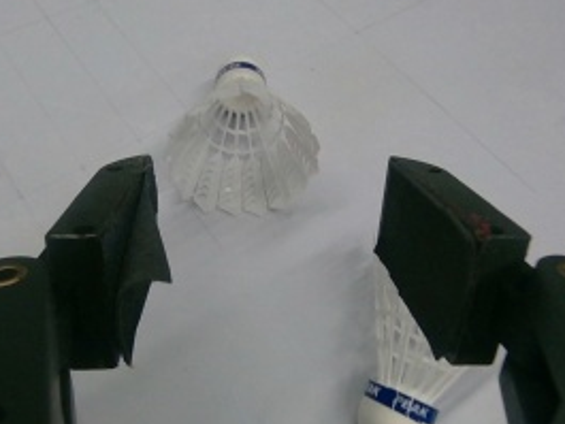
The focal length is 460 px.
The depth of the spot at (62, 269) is 7 centimeters.
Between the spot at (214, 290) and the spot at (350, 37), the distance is 18 centimeters.
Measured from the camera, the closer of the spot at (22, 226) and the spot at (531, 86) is the spot at (22, 226).
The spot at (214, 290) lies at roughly 19 centimeters from the camera.
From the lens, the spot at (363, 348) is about 19 centimeters away.
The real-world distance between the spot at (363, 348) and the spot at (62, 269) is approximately 15 centimeters.
